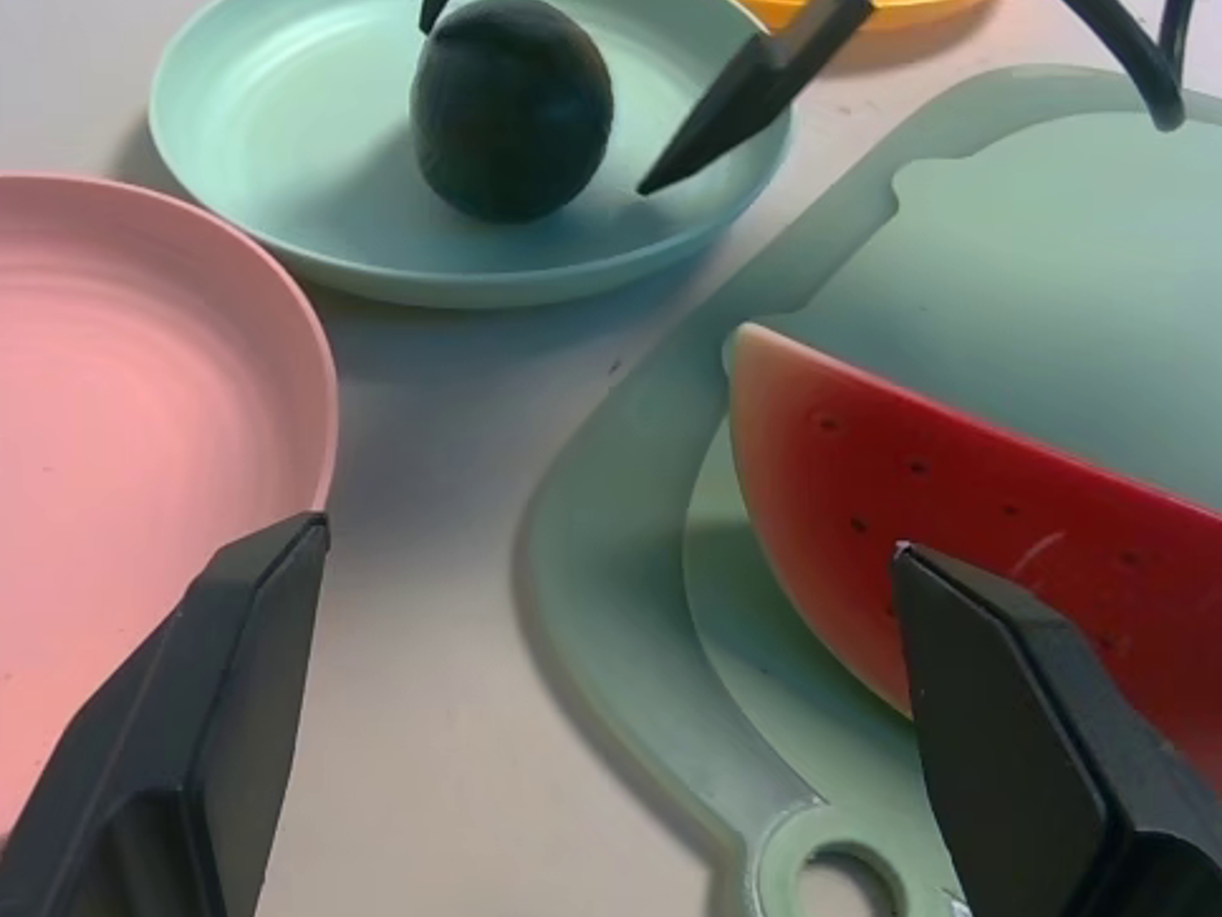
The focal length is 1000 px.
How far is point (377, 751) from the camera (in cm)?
20.9
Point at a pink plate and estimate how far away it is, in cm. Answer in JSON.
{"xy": [13, 395], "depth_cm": 26.5}
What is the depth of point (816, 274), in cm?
29.6
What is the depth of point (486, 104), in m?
0.28
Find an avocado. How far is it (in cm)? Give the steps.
Position in the image: (513, 84)
Edges: (412, 108), (612, 108)
Size in pixels = 612 − 412 = 200 px
True size ≈ 5.8 cm
Depth = focal length × true size ÷ size in pixels = 1000 × 5.8 ÷ 200 = 29.0 cm
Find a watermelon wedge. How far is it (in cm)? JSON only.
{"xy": [1203, 610], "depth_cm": 15.4}
